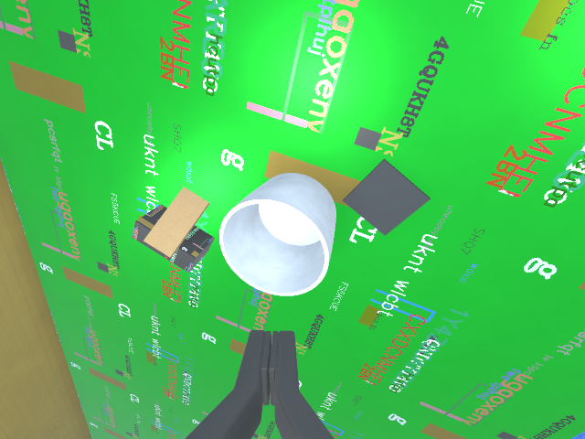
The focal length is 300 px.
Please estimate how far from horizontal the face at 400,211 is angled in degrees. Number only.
0
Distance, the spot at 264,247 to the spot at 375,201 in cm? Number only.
14.8
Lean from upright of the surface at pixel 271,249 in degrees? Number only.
5
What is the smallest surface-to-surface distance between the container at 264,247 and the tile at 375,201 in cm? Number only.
1.1
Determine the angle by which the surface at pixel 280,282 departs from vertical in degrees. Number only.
3
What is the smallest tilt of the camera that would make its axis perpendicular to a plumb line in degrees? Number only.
57
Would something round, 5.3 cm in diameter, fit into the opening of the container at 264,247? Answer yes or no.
Yes.
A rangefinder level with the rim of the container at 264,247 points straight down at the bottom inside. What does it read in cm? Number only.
8.6
